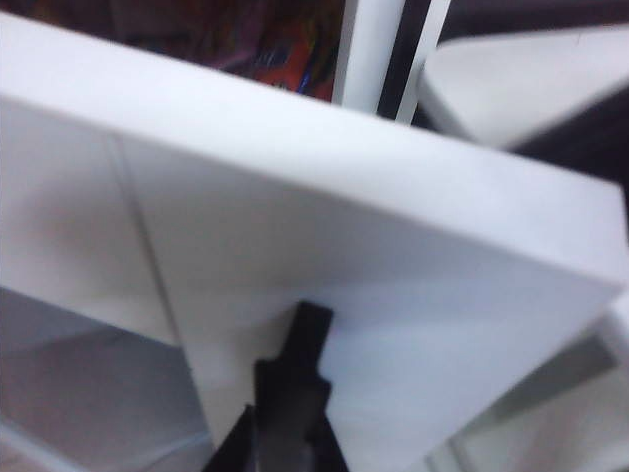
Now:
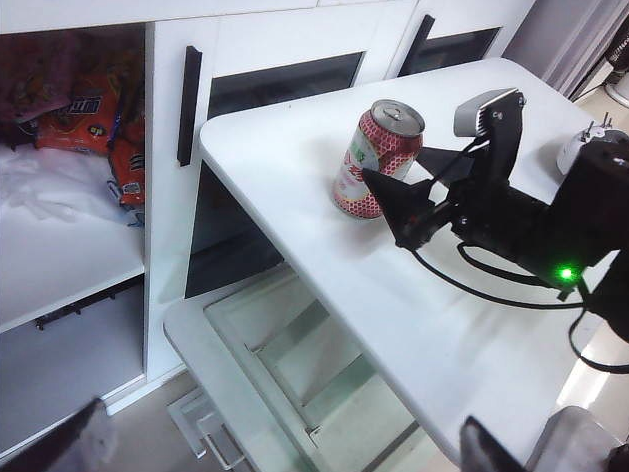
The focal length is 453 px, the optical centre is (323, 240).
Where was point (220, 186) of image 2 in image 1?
hidden
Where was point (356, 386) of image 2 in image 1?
out of view
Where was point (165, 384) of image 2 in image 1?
hidden
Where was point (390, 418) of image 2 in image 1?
out of view
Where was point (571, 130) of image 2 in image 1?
out of view
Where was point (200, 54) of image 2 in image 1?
out of view
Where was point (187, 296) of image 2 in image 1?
hidden
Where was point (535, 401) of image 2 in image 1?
out of view
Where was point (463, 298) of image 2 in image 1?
out of view
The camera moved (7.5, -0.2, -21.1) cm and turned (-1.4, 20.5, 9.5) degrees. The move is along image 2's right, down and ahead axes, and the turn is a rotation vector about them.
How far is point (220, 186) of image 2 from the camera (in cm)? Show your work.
Match in image 1: hidden, so can't triangulate
Depth ≈ 65.0 cm
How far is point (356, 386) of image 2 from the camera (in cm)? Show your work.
Match in image 1: out of view, so can't triangulate
Depth ≈ 70.1 cm
